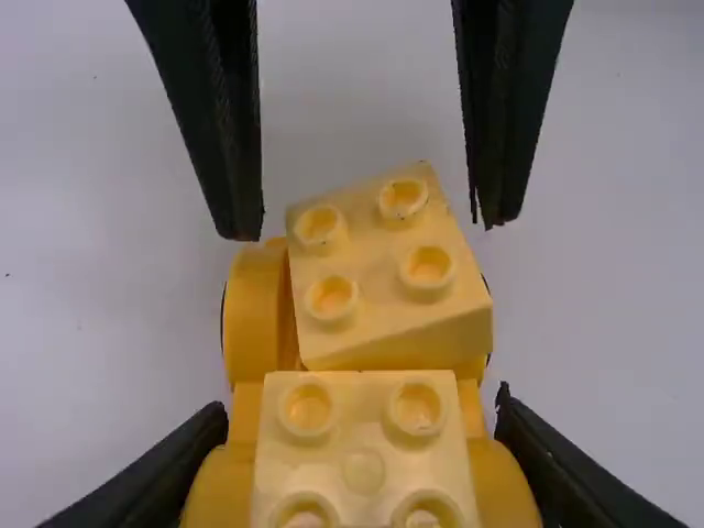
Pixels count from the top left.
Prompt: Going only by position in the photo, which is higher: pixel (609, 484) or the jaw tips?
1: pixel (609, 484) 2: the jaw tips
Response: 2

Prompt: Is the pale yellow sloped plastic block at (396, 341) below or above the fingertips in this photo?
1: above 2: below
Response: 1

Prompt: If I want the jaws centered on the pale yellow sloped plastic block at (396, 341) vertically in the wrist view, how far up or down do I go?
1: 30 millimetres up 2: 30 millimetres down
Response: 1

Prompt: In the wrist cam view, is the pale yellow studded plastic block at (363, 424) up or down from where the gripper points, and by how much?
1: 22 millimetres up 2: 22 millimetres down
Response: 1

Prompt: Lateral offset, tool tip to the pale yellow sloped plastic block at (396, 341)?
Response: 5 millimetres to the right.

